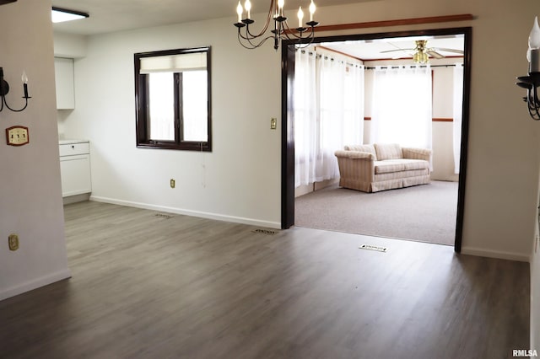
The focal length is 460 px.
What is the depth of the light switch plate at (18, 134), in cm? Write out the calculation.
Edges: (5, 135), (29, 135)
Physical size ≈ 16.9 cm
Size in the image = 29 - 5 = 24 px
Depth = focal length × physical size / size in the image = 460 × 16.9 / 24 = 323.9 cm
